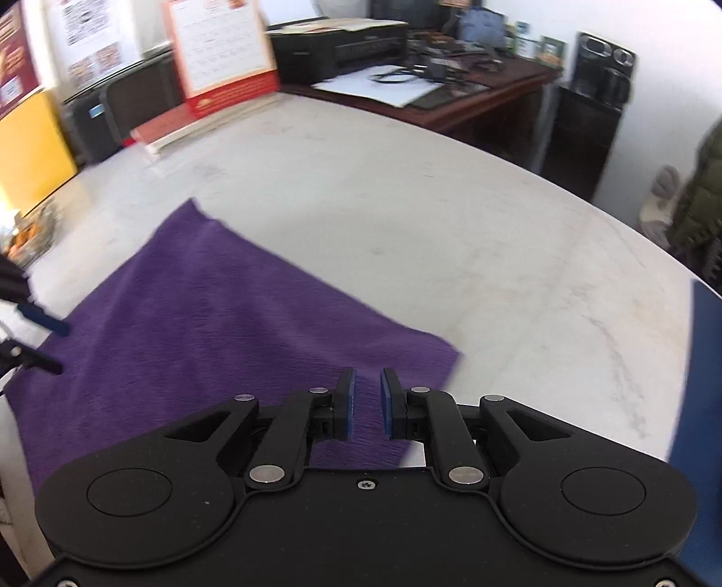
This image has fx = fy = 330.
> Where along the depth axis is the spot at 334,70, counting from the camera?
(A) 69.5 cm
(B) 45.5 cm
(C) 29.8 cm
A
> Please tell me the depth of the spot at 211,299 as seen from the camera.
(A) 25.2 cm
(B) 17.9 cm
A
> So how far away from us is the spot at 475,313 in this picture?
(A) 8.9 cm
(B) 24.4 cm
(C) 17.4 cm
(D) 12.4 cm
B
